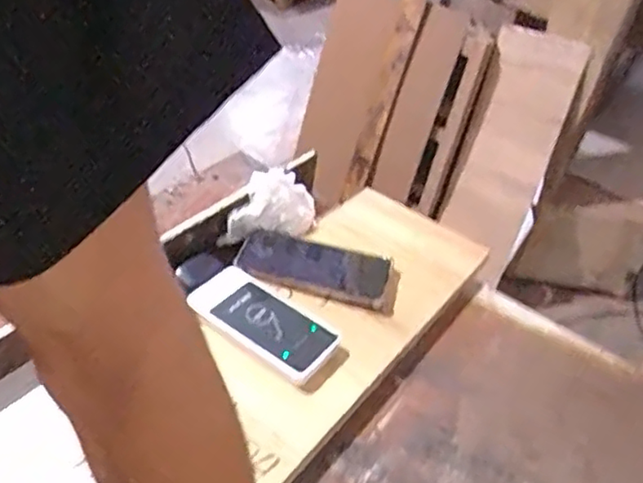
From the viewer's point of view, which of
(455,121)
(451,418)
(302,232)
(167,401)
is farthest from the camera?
(455,121)

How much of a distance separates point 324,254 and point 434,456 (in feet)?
0.850

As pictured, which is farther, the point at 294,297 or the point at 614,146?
the point at 614,146

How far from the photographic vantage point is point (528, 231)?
1806 mm

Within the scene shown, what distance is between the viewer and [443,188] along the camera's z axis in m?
1.890

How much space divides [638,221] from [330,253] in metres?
1.270

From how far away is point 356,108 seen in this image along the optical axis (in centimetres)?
186.0

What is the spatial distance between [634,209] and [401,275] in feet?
3.982

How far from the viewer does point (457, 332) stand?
69.9 cm

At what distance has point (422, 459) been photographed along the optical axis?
57.5 cm

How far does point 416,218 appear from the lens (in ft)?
2.719

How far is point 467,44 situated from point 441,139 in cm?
30.6

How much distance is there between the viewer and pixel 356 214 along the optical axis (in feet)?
2.626

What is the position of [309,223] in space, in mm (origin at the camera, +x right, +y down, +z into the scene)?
(-14, -22, 773)

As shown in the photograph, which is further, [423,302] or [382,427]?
[423,302]

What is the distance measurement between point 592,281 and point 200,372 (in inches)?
71.03

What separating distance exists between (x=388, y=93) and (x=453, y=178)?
31.3cm

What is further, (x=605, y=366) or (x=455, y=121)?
(x=455, y=121)

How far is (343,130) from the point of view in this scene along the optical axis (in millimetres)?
1936

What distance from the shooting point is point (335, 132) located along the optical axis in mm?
1979

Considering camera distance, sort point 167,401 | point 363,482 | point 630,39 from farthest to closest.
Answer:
point 630,39 → point 363,482 → point 167,401

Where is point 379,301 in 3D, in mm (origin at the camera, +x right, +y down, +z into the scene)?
(62, 64, 683)

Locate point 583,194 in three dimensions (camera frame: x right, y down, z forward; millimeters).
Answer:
(736, -132, 1802)
